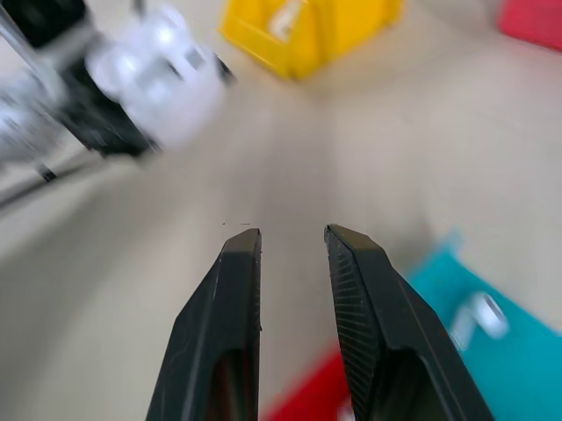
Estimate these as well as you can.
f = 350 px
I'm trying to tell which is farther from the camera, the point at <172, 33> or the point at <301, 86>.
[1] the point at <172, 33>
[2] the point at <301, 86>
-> 2
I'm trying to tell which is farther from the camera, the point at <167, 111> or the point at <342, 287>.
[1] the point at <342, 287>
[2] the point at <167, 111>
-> 2
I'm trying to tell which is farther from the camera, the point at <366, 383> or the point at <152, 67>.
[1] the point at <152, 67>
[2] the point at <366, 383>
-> 1
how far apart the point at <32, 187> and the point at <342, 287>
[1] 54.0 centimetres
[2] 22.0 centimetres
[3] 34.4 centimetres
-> 3
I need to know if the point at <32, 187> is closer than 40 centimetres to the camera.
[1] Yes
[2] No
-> 1
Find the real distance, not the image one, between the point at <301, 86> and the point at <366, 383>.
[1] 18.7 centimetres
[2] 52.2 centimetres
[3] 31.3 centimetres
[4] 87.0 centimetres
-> 3
